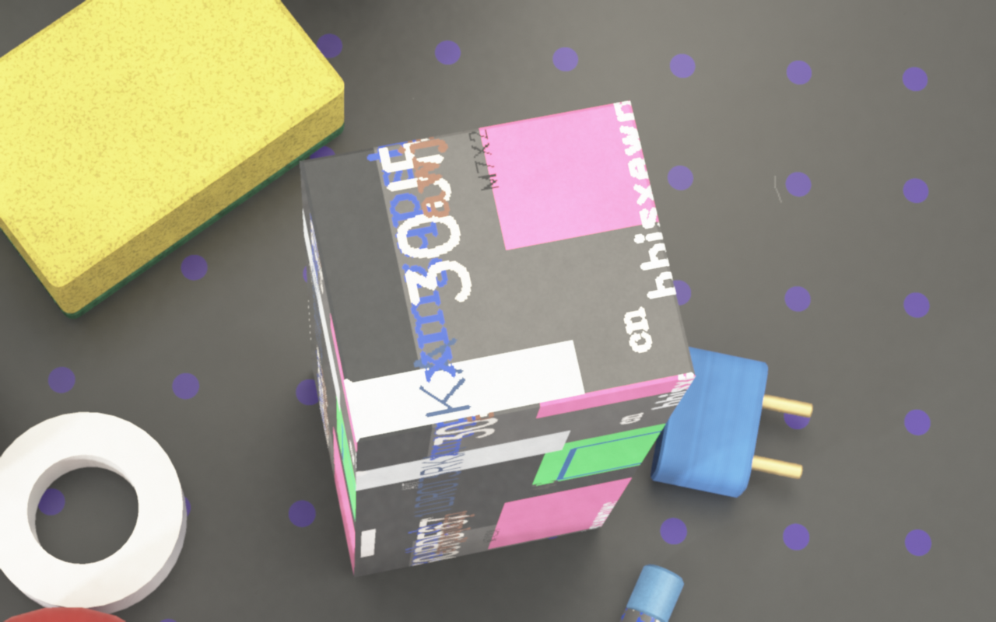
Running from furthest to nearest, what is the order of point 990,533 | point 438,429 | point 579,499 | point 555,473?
point 990,533
point 579,499
point 555,473
point 438,429

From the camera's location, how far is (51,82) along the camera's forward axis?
70.1cm

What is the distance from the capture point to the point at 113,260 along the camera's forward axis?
2.295 feet

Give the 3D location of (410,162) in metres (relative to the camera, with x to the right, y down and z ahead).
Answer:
(-0.019, -0.033, 0.530)

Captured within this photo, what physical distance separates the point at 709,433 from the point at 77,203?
0.195 metres

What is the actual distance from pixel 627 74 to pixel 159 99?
150 mm

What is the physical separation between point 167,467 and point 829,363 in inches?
7.99

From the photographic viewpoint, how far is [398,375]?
1.699 ft

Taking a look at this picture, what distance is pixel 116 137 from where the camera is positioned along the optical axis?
698mm

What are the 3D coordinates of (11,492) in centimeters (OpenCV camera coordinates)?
(-14.0, 5.2, 69.2)

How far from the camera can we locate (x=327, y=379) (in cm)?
61.9

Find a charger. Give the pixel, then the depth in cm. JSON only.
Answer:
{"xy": [720, 427], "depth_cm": 70.6}

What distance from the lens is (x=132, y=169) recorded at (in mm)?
696

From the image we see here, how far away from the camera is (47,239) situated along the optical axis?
2.261 ft

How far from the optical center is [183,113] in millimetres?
701

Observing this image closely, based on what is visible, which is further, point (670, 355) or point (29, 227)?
point (29, 227)

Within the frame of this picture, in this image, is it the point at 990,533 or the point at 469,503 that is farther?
the point at 990,533

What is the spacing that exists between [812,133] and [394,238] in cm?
26.2
